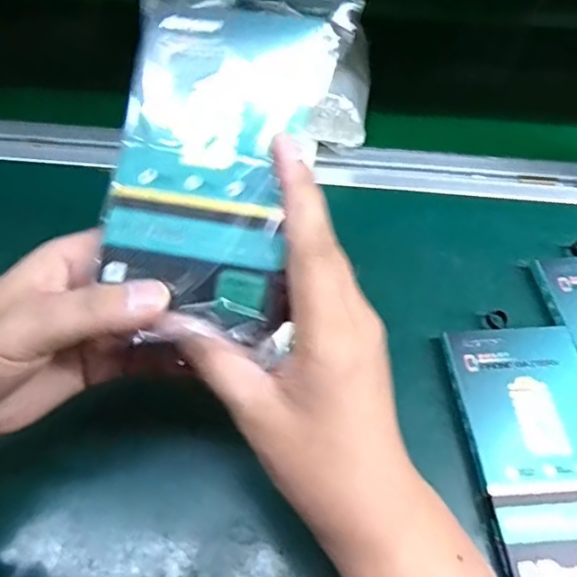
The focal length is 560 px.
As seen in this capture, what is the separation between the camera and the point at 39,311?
0.216 m

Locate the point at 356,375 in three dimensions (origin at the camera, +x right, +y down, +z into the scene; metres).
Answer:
(0.025, 0.030, 0.221)

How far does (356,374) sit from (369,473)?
0.123 feet

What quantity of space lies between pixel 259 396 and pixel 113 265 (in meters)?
0.080

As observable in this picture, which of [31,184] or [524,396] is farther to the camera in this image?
[31,184]

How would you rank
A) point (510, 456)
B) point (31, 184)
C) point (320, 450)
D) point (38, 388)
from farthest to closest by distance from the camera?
point (31, 184), point (510, 456), point (38, 388), point (320, 450)

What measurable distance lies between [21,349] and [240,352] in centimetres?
8.4

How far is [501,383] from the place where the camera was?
0.349 meters

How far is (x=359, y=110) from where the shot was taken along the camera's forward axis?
0.407 m

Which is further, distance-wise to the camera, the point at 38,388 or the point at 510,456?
the point at 510,456

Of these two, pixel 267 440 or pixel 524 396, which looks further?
pixel 524 396

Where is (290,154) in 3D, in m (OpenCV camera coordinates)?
(0.000, -0.053, 0.209)

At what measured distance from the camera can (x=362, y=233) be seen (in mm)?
407

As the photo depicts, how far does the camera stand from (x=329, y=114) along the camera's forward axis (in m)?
0.402

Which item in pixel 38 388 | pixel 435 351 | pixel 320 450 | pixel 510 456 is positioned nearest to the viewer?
pixel 320 450

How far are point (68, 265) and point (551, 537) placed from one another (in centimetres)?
27.0

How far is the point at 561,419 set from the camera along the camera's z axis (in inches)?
13.31

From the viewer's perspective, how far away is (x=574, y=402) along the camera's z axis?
0.344 metres

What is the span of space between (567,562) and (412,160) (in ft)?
0.898

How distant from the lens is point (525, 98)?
0.910 metres

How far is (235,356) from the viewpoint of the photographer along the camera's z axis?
8.96 inches

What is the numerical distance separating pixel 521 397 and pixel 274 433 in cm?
18.1

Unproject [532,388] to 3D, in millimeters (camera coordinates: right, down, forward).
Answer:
(139, 53, 347)
